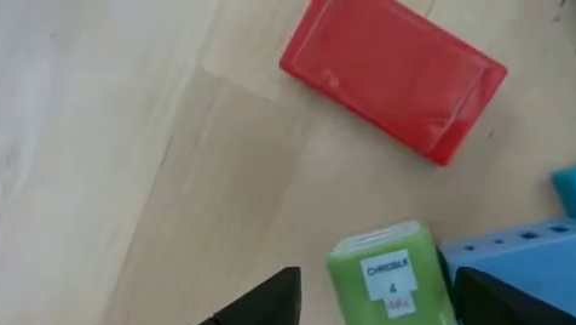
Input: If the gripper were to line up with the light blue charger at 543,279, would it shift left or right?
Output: Easy: right.
